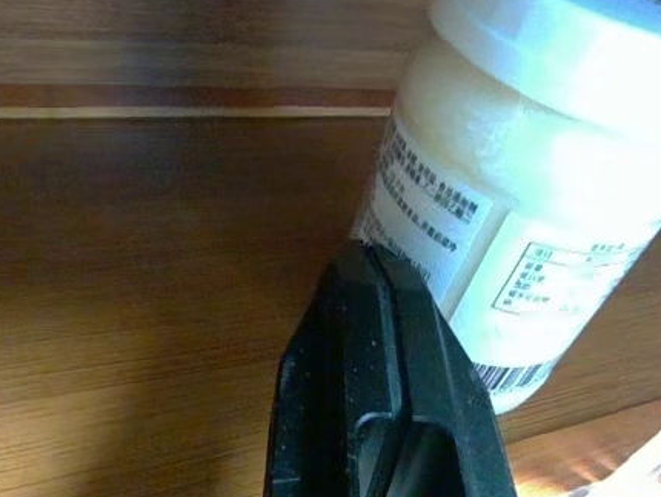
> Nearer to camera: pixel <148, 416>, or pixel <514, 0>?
pixel <514, 0>
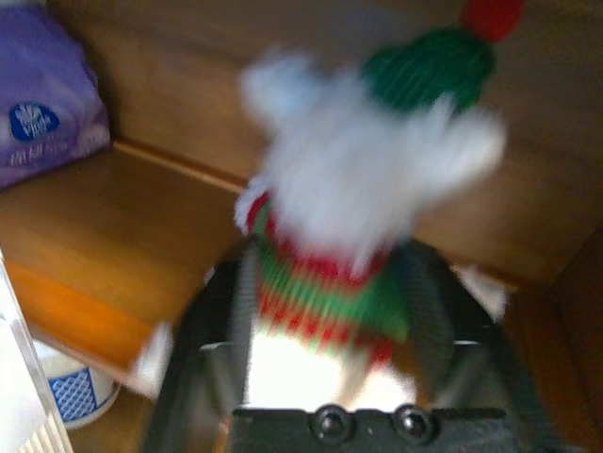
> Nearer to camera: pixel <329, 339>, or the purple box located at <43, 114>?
pixel <329, 339>
